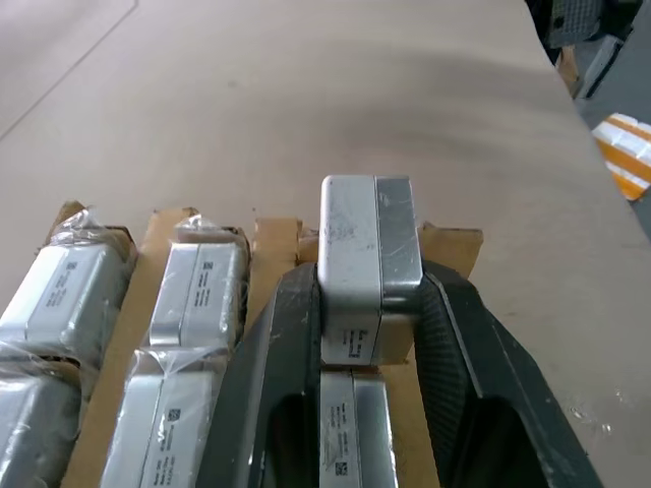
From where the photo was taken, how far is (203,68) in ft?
0.967

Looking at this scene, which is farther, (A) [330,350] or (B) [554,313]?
(B) [554,313]

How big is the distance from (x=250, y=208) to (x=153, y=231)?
0.056 m

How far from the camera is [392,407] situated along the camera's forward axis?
11.5 centimetres

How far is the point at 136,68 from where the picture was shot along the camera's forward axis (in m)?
0.293

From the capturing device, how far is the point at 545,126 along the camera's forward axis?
0.269m

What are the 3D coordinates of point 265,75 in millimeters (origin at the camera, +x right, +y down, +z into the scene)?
(-43, -125, 292)

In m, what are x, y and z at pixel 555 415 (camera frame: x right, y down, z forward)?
(0.034, 0.025, 0.058)

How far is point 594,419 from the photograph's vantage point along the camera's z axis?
14.4 cm

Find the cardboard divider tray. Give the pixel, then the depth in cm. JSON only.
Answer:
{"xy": [448, 245], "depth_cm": 14.4}

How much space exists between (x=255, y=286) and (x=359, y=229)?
2.70 inches

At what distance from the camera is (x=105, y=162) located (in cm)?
22.6

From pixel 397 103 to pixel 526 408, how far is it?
0.253 metres

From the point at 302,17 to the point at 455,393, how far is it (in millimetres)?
373

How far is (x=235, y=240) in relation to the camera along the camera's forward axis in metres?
0.143

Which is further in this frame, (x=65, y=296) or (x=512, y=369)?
(x=65, y=296)

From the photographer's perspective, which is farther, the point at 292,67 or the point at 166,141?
the point at 292,67

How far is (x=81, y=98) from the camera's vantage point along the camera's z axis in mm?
270
